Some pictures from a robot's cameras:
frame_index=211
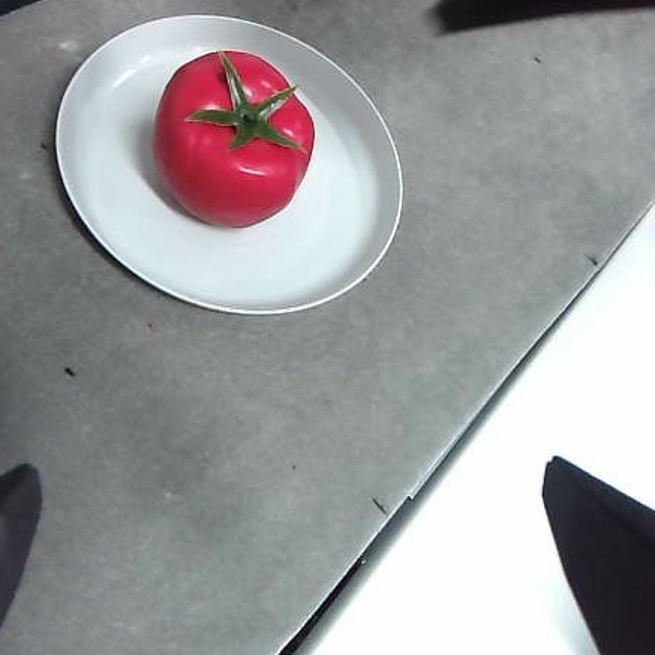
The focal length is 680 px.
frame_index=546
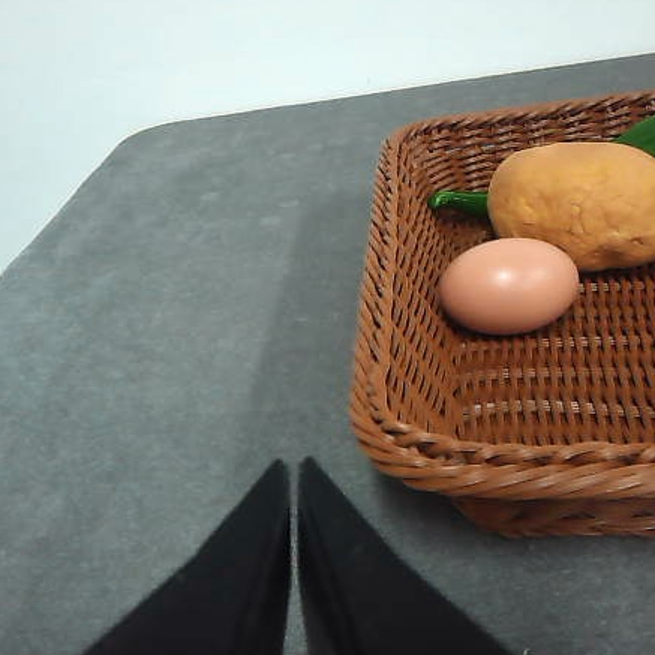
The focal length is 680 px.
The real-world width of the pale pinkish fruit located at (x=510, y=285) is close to 60 millimetres.
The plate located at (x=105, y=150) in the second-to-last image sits 357 millimetres from the camera.
